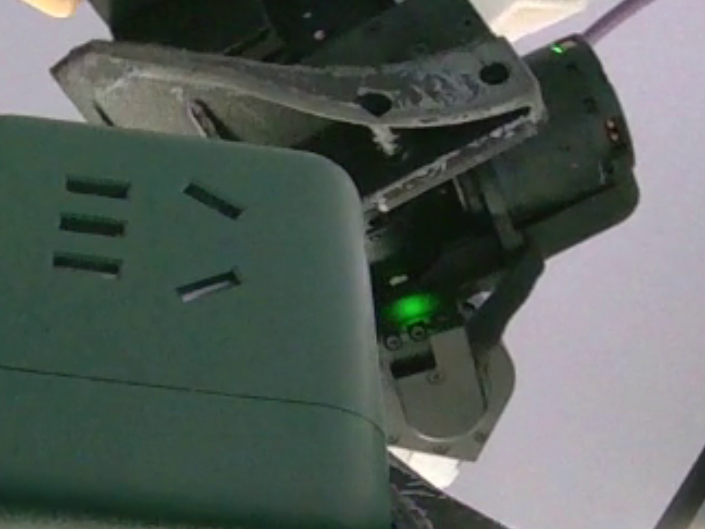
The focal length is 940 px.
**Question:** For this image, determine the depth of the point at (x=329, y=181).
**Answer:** about 12.3 cm

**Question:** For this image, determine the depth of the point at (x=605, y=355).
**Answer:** about 97.9 cm

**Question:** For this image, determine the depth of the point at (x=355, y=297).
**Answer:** about 11.4 cm

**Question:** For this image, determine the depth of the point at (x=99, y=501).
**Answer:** about 8.8 cm

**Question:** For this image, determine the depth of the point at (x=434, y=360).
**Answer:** about 37.8 cm

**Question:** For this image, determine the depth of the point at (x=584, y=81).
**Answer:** about 35.7 cm

